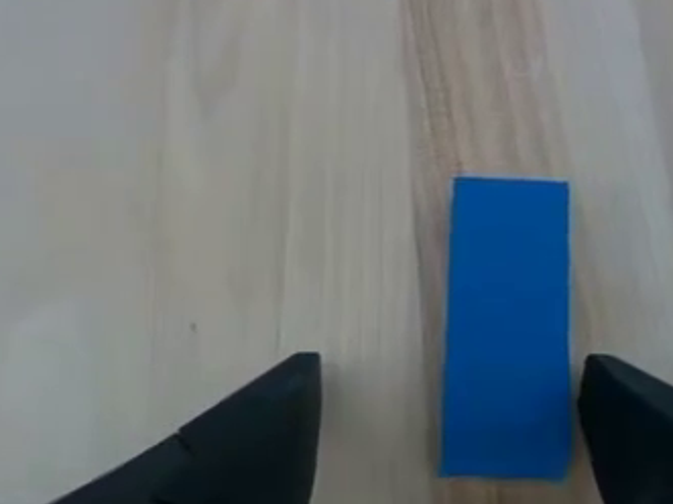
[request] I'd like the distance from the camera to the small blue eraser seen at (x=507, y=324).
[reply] ~4.2 inches
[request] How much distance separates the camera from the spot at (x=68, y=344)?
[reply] ~4.7 inches
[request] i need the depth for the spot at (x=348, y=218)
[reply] ~4.8 inches
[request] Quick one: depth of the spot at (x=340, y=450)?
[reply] ~4.3 inches
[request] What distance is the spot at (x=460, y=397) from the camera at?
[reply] ~4.1 inches
